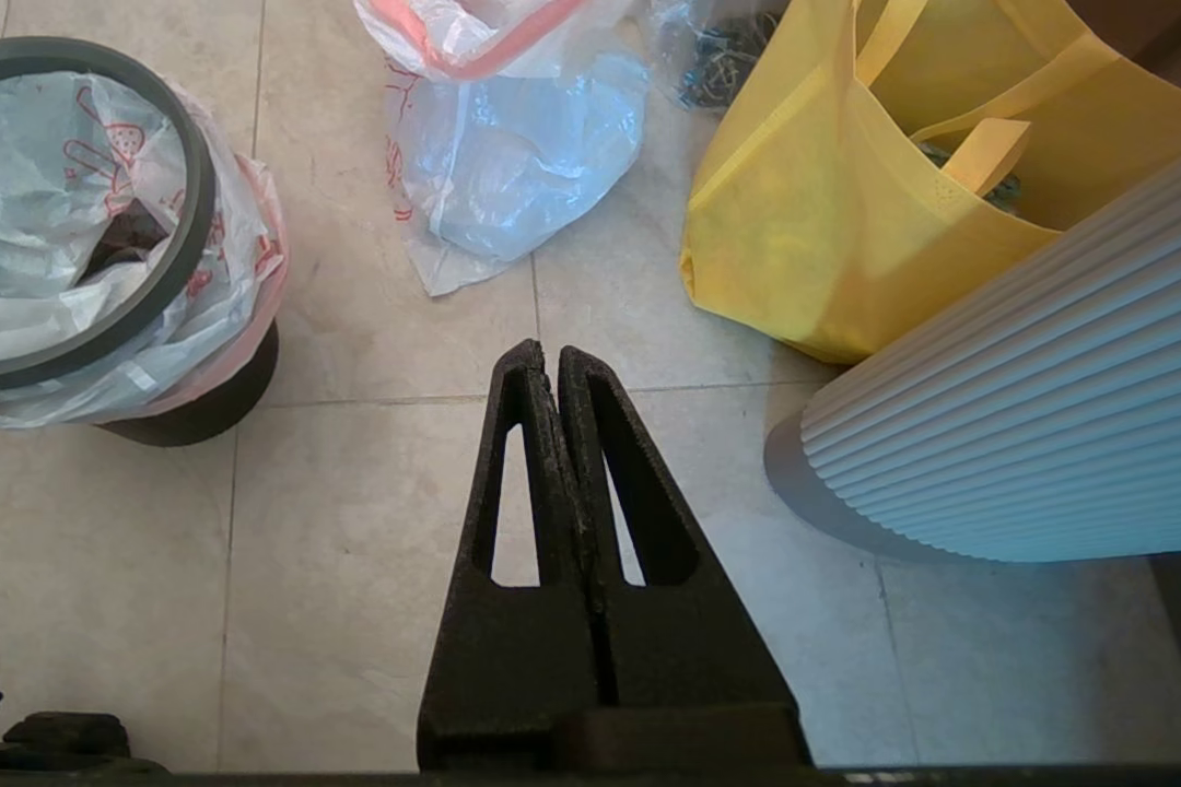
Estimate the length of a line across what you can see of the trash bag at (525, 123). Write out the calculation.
Physical size ≈ 25.7 cm
Edges: (386, 149), (644, 102)
Size in the image = √((644 − 386)² + (149 − 102)²) = 262 px
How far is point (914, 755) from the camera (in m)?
0.609
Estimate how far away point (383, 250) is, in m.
0.749
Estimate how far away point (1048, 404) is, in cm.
35.6
